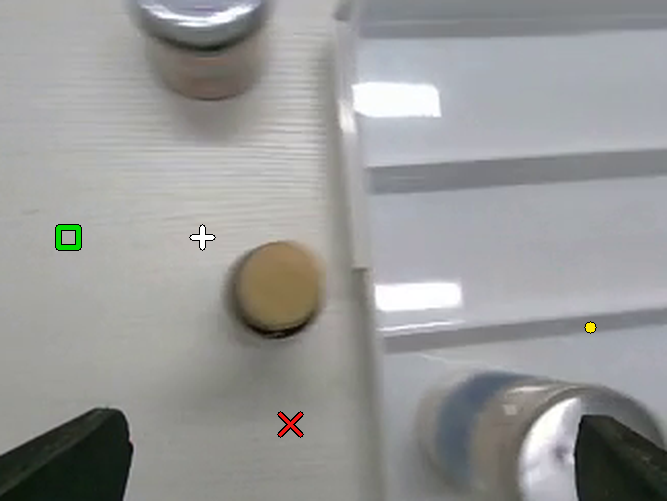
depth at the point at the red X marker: 40.6 cm
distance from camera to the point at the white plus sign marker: 41.1 cm
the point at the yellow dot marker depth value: 42.3 cm
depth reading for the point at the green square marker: 40.4 cm
